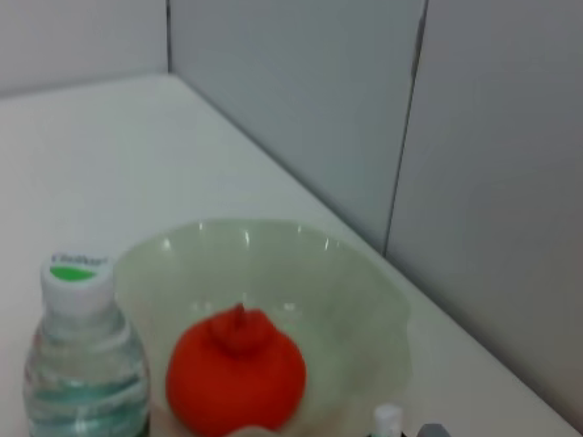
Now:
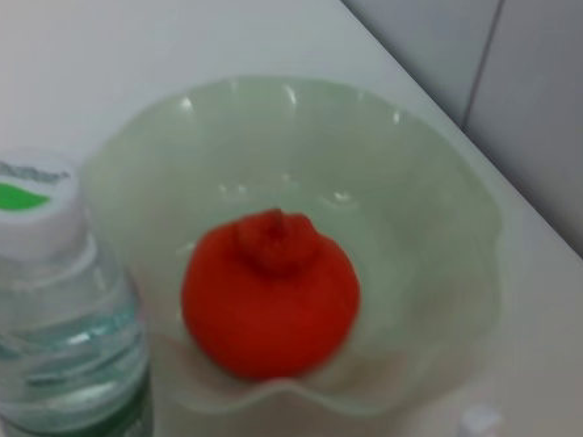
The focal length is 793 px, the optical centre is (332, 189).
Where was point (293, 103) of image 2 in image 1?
[247, 241]
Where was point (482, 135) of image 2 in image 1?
[398, 258]
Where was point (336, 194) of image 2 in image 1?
[285, 305]
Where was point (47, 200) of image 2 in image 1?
[93, 275]
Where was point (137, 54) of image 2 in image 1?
[121, 212]
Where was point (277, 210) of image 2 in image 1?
[240, 306]
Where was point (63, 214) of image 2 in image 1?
[103, 283]
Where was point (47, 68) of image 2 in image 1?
[49, 227]
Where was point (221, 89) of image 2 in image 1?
[192, 228]
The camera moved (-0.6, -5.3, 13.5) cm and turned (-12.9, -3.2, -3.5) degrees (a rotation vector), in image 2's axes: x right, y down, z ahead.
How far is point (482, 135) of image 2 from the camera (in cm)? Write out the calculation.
In image 1: (398, 258)
Lens distortion: small
Without the rotation = (398, 258) rotated by (12.9, 3.2, 3.5) degrees = (445, 84)
Disparity in y = 84 - 135 = -51 px
Pixels from centre = 84 - 189 = -105 px
Depth = (focal length * move down - pixels from centre * move ahead) / disparity = (793 * (-5.3) - (-105) * 13.5) / (-51) = (-4202.9 - (-1417.5)) / (-51) = -2785.4 / (-51) = 54.6 cm
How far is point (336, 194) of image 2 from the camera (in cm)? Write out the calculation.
In image 1: (285, 305)
Lens distortion: small
Without the rotation = (285, 305) rotated by (12.9, 3.2, 3.5) degrees = (328, 124)
Disparity in y = 124 - 194 = -70 px
Pixels from centre = 124 - 189 = -65 px
Depth = (focal length * move down - pixels from centre * move ahead) / disparity = (793 * (-5.3) - (-65) * 13.5) / (-70) = (-4202.9 - (-877.5)) / (-70) = -3325.4 / (-70) = 47.5 cm
